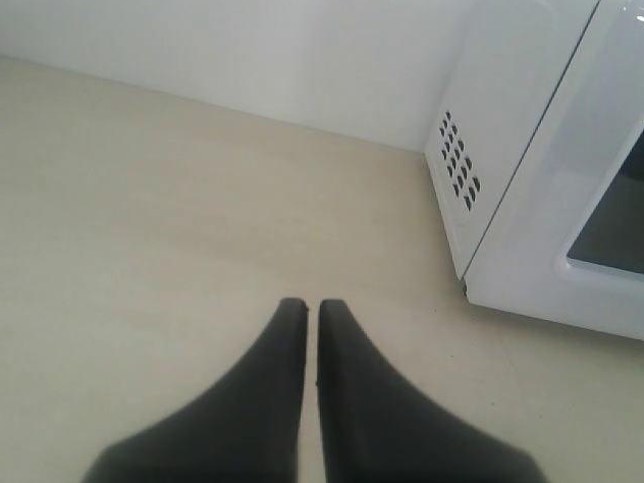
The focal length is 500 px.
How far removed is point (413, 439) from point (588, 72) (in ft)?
0.98

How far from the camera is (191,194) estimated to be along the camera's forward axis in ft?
1.56

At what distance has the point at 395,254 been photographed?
465mm

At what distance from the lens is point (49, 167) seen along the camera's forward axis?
18.21 inches

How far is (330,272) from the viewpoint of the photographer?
16.69 inches

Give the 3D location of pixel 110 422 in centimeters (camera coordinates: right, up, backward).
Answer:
(-11.5, -9.8, -28.1)

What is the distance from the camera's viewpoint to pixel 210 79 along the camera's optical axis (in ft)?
2.06

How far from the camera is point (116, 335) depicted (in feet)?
1.07

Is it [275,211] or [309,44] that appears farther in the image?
[309,44]

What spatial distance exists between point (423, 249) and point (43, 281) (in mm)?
318

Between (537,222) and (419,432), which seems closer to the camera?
(419,432)

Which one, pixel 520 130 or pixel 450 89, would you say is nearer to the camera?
pixel 520 130

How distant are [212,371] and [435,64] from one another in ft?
1.47

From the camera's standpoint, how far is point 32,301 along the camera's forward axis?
1.103 feet

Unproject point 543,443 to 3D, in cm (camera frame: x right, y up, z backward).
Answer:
(14.2, -12.9, -33.0)

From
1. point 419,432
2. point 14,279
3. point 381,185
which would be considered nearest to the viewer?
point 419,432

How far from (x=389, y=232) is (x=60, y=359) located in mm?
300

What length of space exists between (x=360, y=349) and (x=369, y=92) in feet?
1.86

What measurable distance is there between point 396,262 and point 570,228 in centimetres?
14.9

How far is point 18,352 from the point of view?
0.30 m

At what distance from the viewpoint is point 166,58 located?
0.62m

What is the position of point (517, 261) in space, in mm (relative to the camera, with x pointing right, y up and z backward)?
(144, -14, -372)

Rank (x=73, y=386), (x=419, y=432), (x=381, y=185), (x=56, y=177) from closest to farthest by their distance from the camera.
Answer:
(x=419, y=432)
(x=73, y=386)
(x=56, y=177)
(x=381, y=185)
